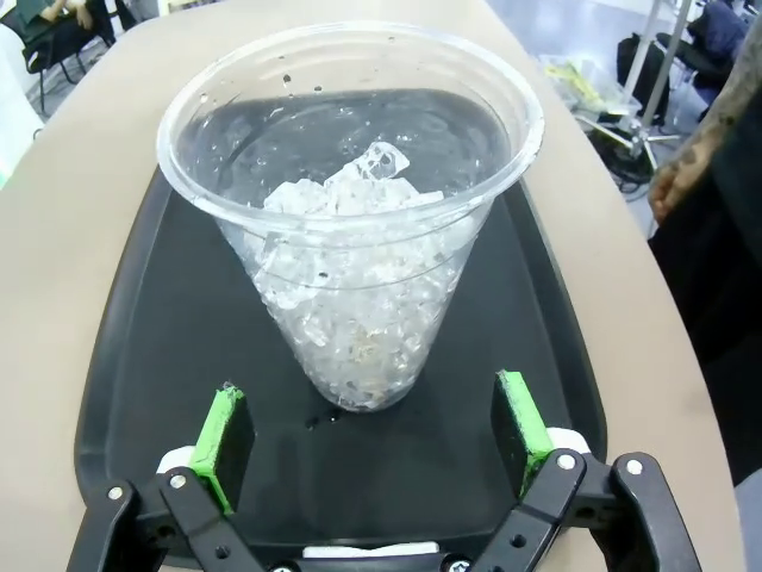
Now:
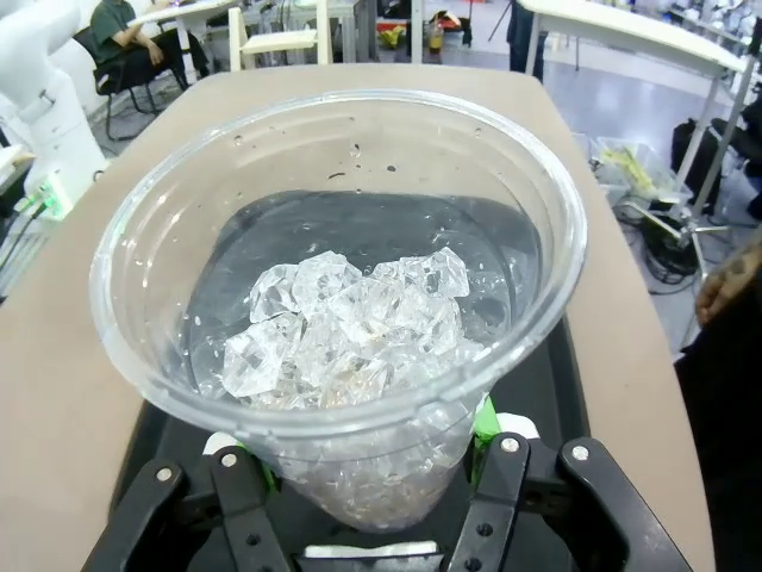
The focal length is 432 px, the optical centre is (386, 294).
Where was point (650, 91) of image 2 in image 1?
[592, 9]
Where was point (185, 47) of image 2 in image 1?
[112, 10]
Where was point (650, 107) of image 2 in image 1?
[592, 25]
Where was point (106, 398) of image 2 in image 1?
[66, 339]
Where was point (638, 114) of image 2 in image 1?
[580, 32]
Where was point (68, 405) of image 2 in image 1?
[29, 356]
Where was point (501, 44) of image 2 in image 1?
out of view
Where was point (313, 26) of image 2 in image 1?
out of view
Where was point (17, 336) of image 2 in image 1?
out of view
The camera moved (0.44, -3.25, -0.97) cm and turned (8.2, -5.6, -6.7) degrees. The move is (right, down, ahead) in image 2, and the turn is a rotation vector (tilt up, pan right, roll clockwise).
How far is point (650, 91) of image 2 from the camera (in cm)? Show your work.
In image 1: (592, 9)
Lens distortion: too large to triangulate
Depth by eye ~ 303.6 cm
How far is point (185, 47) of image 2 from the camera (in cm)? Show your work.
In image 1: (112, 10)
Lens distortion: too large to triangulate
Depth by eye ~ 163.3 cm
